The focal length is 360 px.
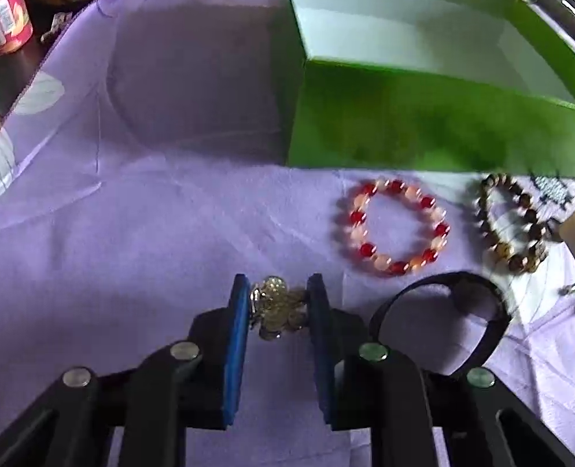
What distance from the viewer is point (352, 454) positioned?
0.427 feet

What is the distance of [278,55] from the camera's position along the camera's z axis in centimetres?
20.6

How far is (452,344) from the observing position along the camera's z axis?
0.522 feet

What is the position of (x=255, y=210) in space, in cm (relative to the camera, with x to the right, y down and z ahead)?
(-1.6, -1.2, 18.1)

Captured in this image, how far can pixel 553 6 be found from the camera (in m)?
1.765

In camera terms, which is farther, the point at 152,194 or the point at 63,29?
the point at 63,29

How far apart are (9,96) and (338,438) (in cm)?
31.7

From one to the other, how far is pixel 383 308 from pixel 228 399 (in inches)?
4.12

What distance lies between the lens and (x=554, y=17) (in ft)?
5.913

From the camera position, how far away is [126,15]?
25.9 cm

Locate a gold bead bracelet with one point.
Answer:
[276,310]

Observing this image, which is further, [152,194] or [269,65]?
[269,65]

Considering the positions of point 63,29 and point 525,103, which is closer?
point 525,103

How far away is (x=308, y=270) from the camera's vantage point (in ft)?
0.555

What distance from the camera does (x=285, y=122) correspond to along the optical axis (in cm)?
18.6

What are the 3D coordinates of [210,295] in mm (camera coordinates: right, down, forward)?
(-35, 28, 157)

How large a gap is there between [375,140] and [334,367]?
13.5cm

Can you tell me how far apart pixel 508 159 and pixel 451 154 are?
0.052 metres
